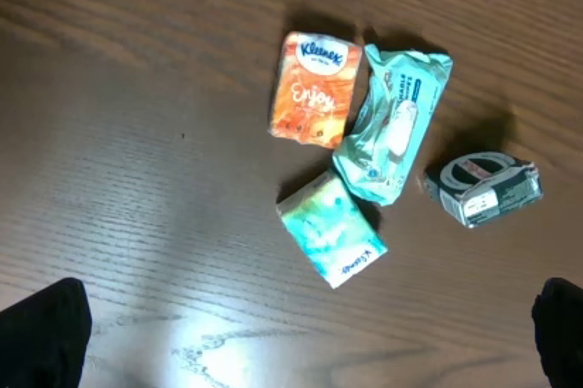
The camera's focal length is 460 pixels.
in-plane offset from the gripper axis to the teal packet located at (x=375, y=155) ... Right: 49 mm, down: 79 mm
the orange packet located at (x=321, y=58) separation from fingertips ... 236 mm
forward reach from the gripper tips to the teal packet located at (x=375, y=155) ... 221 mm
